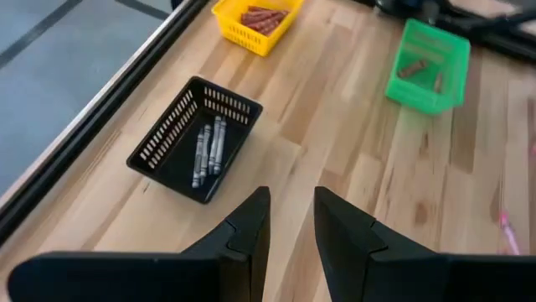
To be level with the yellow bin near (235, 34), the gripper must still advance forty centimetres.
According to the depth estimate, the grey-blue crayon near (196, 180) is thirty-seven centimetres from the camera.
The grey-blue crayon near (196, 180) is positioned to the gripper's left.
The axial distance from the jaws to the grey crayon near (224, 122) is thirty centimetres.
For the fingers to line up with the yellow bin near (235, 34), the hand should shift seven centimetres to the left.
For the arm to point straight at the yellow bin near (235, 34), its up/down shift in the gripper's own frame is nine centimetres up.
